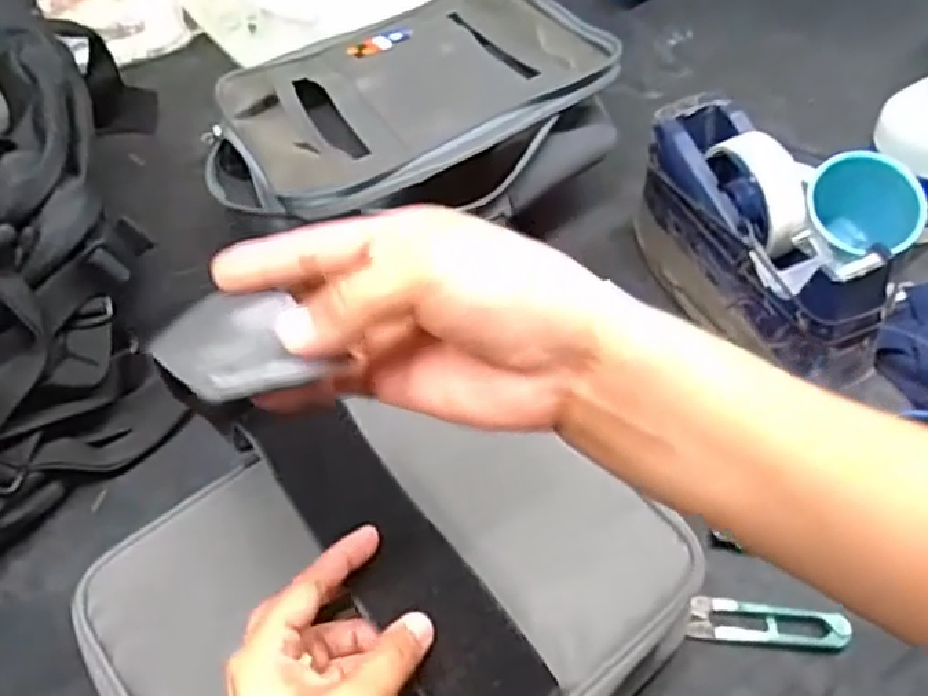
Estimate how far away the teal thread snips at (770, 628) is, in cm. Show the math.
Endpoints: (689, 617), (852, 634)
Real size ≈ 9.0 cm
Apparent size = √((852 − 689)² + (634 − 617)²) = 164 px
Focal length ≈ 830 px
Distance from the camera = focal length × real size ÷ apparent size = 830 × 9.0 ÷ 164 = 45.5 cm
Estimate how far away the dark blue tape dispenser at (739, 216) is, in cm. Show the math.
Endpoints: (650, 146), (874, 369)
Real size ≈ 20.9 cm
Apparent size = √((874 − 650)² + (369 − 146)²) = 316 px
Distance from the camera = focal length × real size ÷ apparent size = 830 × 20.9 ÷ 316 = 54.9 cm
